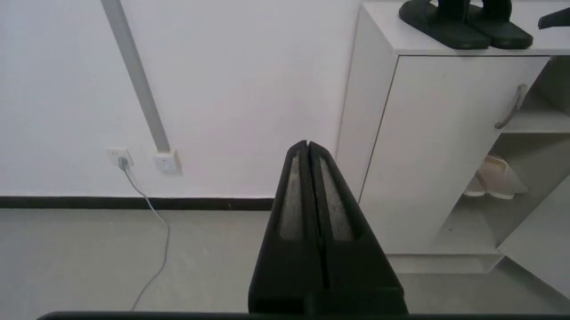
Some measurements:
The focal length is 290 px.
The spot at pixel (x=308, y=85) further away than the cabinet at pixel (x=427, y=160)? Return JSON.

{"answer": true}

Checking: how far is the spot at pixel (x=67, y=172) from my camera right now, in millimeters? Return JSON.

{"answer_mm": 858}

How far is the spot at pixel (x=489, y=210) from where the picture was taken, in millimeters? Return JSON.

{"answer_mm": 765}

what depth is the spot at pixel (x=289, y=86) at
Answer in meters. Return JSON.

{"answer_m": 0.674}

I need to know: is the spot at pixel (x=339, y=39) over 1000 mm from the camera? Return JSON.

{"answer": false}

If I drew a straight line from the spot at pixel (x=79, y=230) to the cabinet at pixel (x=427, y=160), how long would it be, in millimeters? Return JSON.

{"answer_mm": 994}

